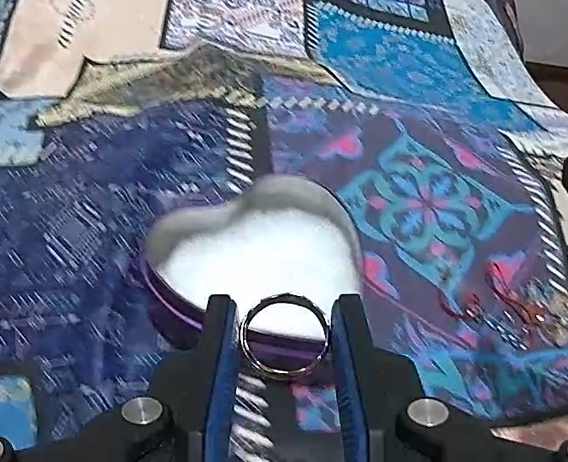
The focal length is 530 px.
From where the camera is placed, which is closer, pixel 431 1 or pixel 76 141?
pixel 76 141

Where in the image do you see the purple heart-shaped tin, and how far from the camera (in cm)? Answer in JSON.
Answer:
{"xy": [181, 303], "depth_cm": 21.4}

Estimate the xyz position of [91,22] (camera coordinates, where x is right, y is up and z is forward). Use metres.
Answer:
(-0.207, 0.219, 0.504)

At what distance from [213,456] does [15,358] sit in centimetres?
19.2

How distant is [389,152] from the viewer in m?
0.330

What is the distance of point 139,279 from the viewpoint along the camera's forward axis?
0.770ft

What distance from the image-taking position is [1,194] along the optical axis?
0.289m

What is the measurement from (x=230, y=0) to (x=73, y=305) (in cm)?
48.1

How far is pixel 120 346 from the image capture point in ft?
0.718

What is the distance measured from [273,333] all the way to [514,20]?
166.3 cm

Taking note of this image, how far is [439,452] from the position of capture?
0.238 ft

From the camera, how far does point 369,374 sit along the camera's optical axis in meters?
0.093

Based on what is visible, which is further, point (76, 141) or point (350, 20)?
point (350, 20)

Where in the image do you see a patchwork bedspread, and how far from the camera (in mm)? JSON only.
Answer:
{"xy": [81, 246], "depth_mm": 246}

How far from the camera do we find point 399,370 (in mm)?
94

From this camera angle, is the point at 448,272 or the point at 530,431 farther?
the point at 448,272

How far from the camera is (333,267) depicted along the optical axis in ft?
0.782

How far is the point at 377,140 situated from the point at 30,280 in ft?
0.741

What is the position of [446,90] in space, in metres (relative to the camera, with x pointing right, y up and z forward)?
(0.191, 0.162, 0.579)

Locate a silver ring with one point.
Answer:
(286, 334)
